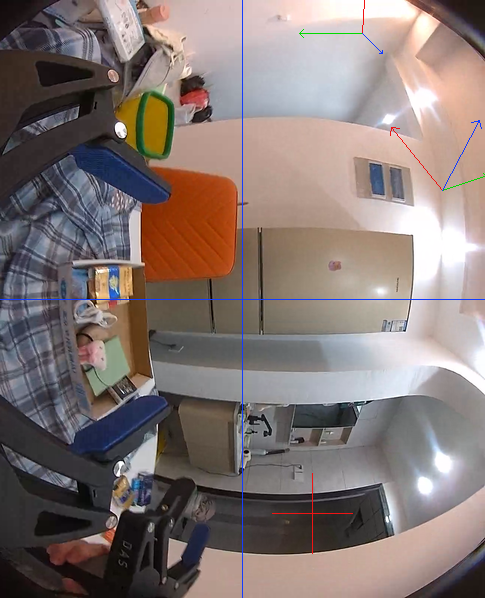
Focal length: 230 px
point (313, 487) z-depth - 139.8 centimetres.
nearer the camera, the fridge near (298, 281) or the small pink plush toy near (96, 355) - The small pink plush toy.
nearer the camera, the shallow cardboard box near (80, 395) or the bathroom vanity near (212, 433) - The shallow cardboard box.
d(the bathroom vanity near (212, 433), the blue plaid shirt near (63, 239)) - 154.3 centimetres.
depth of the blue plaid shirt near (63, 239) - 25.5 centimetres.
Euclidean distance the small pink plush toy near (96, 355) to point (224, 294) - 84.8 centimetres.
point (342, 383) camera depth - 119.0 centimetres.
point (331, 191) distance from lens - 135.8 centimetres.
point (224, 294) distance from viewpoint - 110.6 centimetres.
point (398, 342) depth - 143.5 centimetres.
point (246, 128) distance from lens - 134.5 centimetres.
